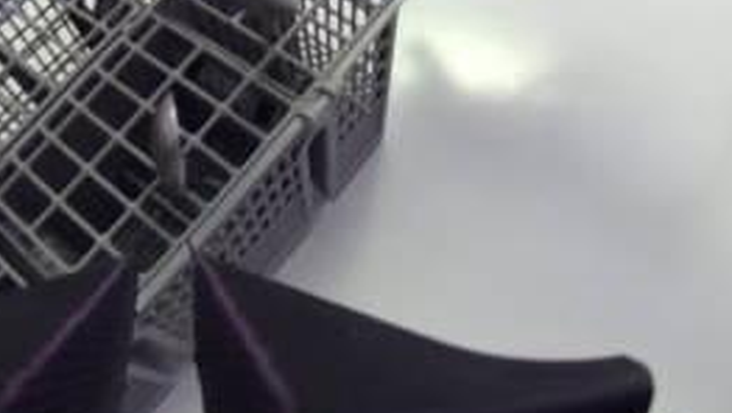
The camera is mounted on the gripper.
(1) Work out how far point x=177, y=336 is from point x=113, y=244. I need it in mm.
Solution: around 61 mm
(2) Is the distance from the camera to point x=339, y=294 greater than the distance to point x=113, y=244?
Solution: yes
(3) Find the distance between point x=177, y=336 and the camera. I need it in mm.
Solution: around 231 mm
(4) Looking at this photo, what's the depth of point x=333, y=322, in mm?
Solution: around 78 mm
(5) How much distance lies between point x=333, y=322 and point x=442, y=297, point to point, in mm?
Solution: around 231 mm
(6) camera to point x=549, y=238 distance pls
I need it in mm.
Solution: around 314 mm
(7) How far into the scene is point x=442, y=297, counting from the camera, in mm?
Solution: around 303 mm
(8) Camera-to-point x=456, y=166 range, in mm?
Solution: around 326 mm
